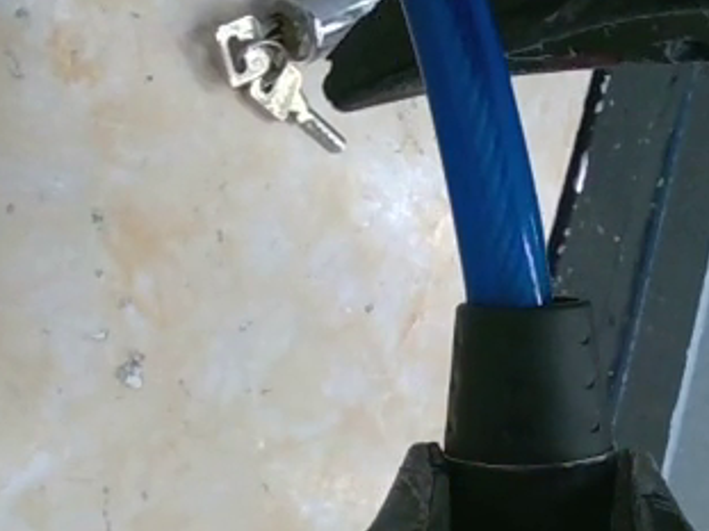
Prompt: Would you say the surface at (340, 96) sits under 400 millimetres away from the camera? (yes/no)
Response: Yes.

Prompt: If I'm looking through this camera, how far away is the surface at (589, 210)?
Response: 429 millimetres.

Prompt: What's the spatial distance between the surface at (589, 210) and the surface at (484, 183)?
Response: 306 millimetres.

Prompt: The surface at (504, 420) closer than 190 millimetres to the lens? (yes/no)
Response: Yes.

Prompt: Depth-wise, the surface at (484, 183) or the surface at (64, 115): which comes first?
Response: The surface at (484, 183).

